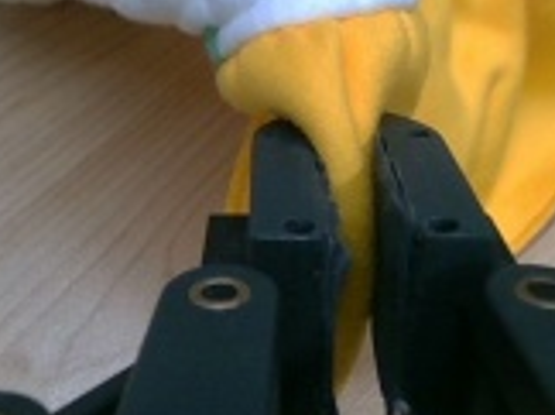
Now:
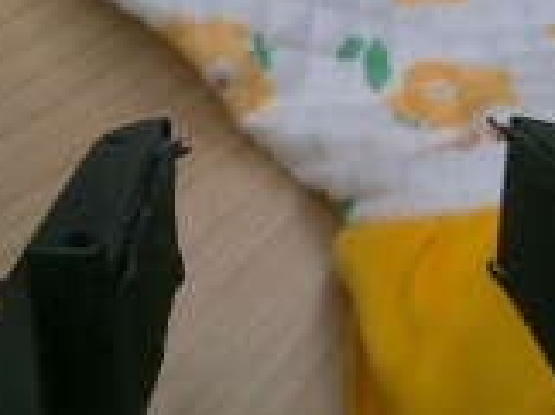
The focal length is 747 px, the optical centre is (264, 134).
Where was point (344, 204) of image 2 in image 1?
moved
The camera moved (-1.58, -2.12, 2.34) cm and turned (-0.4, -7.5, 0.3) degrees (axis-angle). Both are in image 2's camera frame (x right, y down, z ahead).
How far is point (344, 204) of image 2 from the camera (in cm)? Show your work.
In image 1: it moved, so can't triangulate
Estimated depth ≈ 15.6 cm
